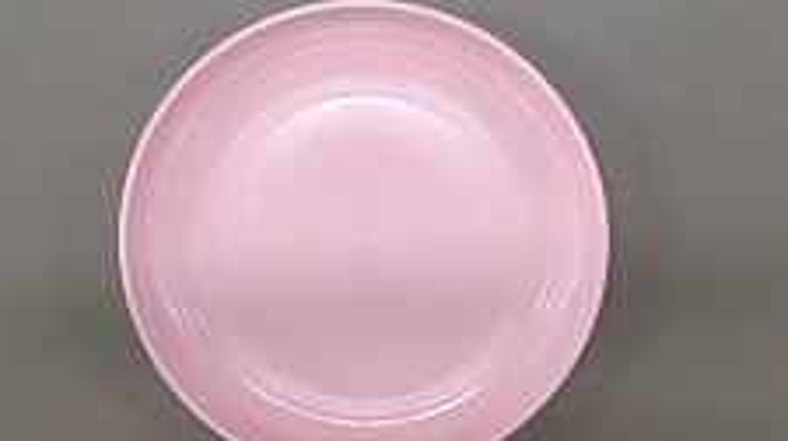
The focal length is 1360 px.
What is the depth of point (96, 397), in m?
0.588
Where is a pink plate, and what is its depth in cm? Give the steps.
Location: (365, 232)
Opposite edges: (120, 239), (607, 239)
Apparent size = 607 - 120 = 487 px
Physical size ≈ 19.9 cm
Distance = focal length · physical size / apparent size = 1360 · 19.9 / 487 = 55.6 cm
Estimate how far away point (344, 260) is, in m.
0.574
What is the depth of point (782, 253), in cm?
57.2
